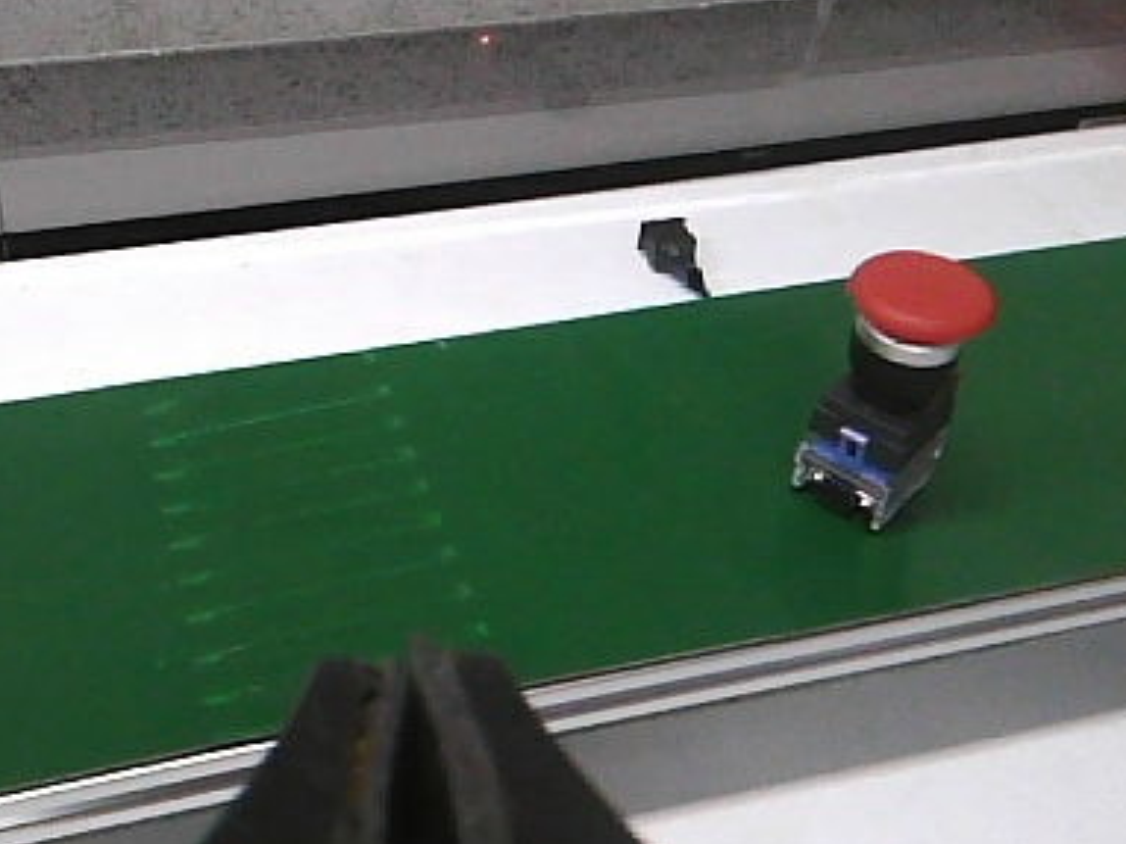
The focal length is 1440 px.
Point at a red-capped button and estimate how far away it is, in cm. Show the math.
Position in the image: (918, 295)
Edge pixels: (854, 298), (995, 298)
Apparent span = 995 - 854 = 141 px
True span: about 3.6 cm
Distance from the camera = focal length * true span / apparent span = 1440 * 3.6 / 141 = 36.8 cm
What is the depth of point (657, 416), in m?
0.464
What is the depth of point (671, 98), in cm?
67.1
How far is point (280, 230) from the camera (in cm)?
66.3
